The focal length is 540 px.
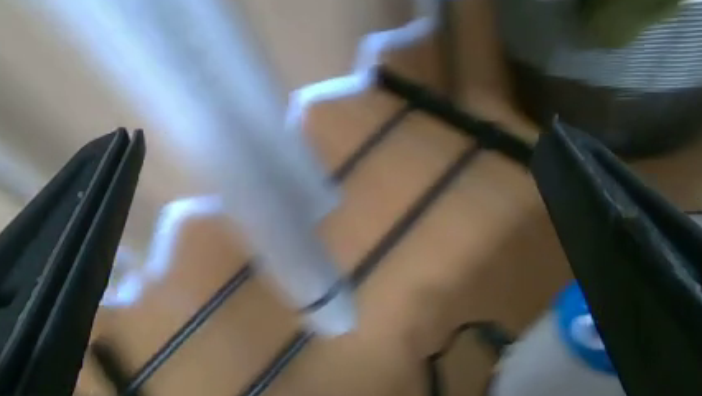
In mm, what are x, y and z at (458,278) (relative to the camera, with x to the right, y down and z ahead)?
(159, 118, 841)

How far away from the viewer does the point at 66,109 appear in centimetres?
70.1

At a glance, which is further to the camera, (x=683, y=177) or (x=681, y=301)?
(x=683, y=177)

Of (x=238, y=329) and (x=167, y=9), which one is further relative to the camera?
(x=238, y=329)

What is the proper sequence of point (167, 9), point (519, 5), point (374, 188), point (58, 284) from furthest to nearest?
1. point (374, 188)
2. point (519, 5)
3. point (167, 9)
4. point (58, 284)

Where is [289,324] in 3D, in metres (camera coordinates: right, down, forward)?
(-0.099, 0.195, 0.850)

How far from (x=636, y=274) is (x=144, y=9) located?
0.843 feet

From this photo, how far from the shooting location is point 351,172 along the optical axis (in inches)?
37.52

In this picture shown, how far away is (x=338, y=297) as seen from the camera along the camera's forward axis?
0.545 meters

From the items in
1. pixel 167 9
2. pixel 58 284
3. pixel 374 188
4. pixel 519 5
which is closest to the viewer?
pixel 58 284

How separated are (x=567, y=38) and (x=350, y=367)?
53.3 centimetres

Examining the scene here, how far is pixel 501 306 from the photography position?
814 mm

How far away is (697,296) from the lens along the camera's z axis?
0.111 m

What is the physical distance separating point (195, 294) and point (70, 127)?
34.4 cm

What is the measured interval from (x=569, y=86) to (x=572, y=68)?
1.83 inches

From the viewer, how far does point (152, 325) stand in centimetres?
88.9

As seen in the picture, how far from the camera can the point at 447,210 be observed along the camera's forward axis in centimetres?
89.2

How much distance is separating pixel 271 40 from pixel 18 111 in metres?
0.398

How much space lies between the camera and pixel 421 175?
36.39 inches

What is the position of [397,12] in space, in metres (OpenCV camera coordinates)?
(0.085, -0.346, 0.993)

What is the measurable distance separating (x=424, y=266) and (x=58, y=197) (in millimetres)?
761

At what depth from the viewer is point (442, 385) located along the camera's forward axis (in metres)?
0.769
